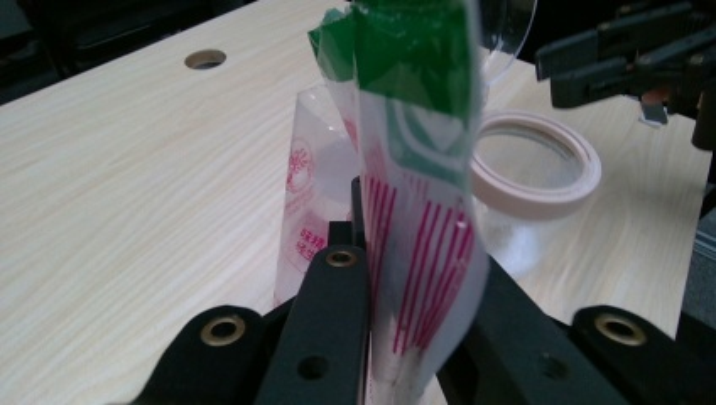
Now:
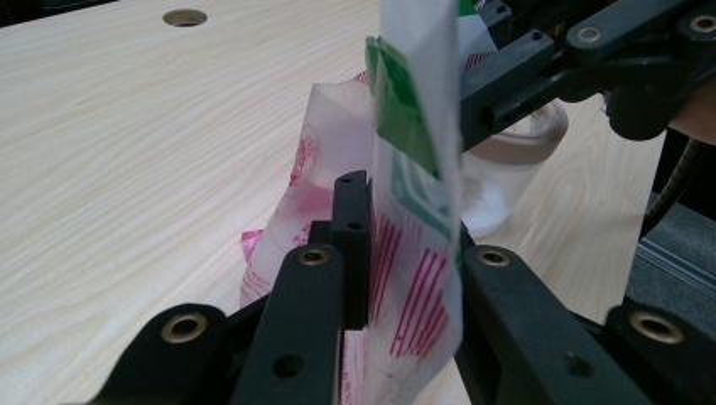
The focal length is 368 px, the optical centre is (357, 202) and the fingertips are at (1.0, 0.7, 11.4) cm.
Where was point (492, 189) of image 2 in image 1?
[523, 233]
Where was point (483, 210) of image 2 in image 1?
[515, 251]
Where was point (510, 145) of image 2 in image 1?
[536, 203]
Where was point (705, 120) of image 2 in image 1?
out of view
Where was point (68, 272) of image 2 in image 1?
[113, 342]
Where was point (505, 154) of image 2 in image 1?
[532, 211]
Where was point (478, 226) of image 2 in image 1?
[510, 268]
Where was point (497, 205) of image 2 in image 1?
[528, 247]
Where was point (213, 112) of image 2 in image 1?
[237, 160]
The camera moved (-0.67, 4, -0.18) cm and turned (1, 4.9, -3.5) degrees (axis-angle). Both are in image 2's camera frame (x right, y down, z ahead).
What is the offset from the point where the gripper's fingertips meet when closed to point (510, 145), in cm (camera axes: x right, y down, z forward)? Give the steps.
Same point in image 1: (536, 203)
Lens distortion: small
Corrected for the turn = (536, 203) rotated by (-1, -4.9, 3.5) degrees = (498, 219)
Shift in y = 219 - 145 = 74 px
Pixels from centre = 219 - 202 = 17 px
Depth = (focal length × move down - pixels from centre × move ahead) / shift = (368 × 4 - 17 × (-0.18)) / 74 = (1472 - (-3.06)) / 74 = 1475.06 / 74 = 19.9 cm
Right of the camera = (x - centre x) × depth / focal length = (510 - 357) × 19.9 / 368 = 8.3 cm
Down from the camera = (y - centre y) × depth / focal length = (145 - 202) × 19.9 / 368 = -3.1 cm
Offset = (right, down, depth) - fingertips = (8.3, -3.1, 19.9) - (1.0, 0.7, 11.4) = (7.3, -3.8, 8.5) cm
Is that point where the fingertips would close? no
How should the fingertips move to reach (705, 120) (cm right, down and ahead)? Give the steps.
Same point in image 1: out of view, so can't triangulate
Depth by eye ≈ 16.5 cm
Right of the camera = (x - centre x) × depth / focal length = (705 - 357) × 16.5 / 368 = 15.6 cm
Down from the camera = (y - centre y) × depth / focal length = (120 - 202) × 16.5 / 368 = -3.7 cm
Offset = (right, down, depth) - fingertips = (15.6, -3.7, 16.5) - (1.0, 0.7, 11.4) = (14.6, -4.4, 5.1) cm
Is that point where the fingertips would close? no
